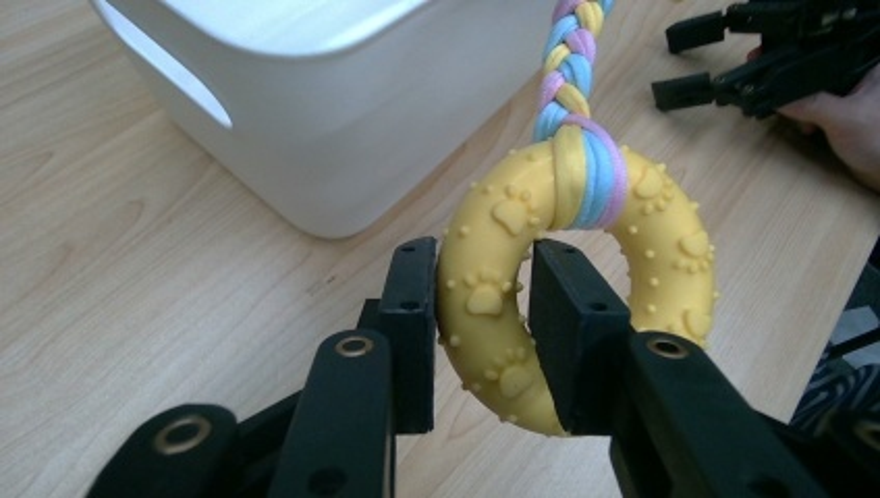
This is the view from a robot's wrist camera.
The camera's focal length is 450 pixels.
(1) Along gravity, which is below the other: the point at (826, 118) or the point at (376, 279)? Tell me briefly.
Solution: Of the point at (826, 118) and the point at (376, 279), the point at (376, 279) is lower.
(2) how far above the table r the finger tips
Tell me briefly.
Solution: The fingertips are 0.144 metres off the table.
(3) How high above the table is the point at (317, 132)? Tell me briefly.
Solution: The point at (317, 132) is 0.115 metres above the table.
